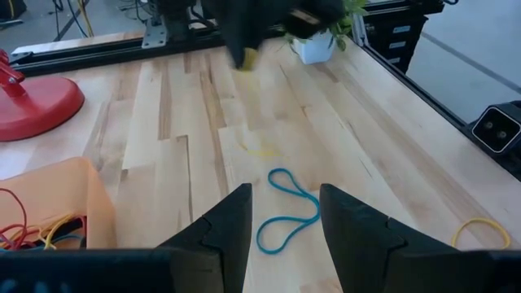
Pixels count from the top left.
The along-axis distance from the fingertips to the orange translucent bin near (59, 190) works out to 14.1 centimetres.
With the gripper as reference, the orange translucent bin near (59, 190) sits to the left.
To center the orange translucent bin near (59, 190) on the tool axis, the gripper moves 22.1 centimetres to the left and 7.7 centimetres down.
